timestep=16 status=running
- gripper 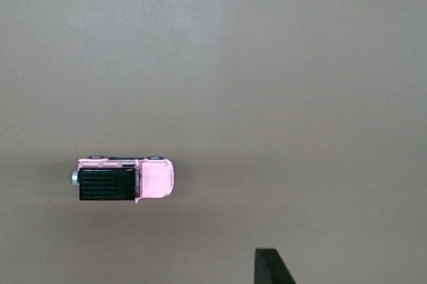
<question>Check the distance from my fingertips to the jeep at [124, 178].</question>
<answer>38.5 cm.</answer>
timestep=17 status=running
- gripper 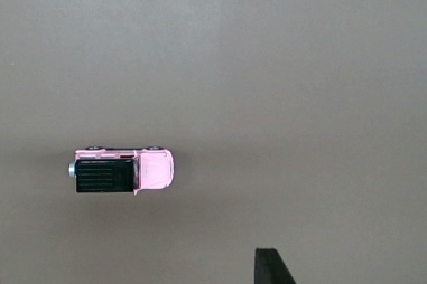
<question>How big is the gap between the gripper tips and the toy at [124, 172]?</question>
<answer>37.0 cm.</answer>
